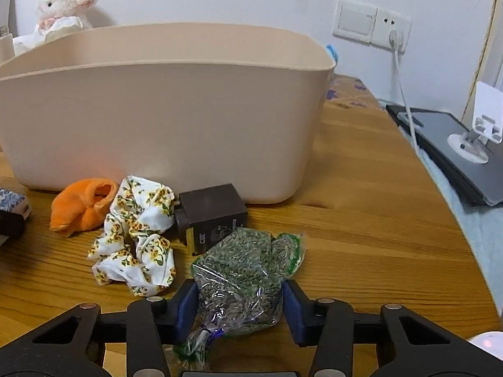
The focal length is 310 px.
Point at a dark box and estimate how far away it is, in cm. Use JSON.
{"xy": [207, 214], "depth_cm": 19.6}
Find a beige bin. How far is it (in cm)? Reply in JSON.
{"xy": [184, 106], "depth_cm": 17.7}
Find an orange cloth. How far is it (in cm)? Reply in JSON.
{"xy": [79, 207], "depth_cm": 20.1}
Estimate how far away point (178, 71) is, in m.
0.159
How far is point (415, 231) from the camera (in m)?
0.245
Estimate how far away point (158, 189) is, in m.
0.209
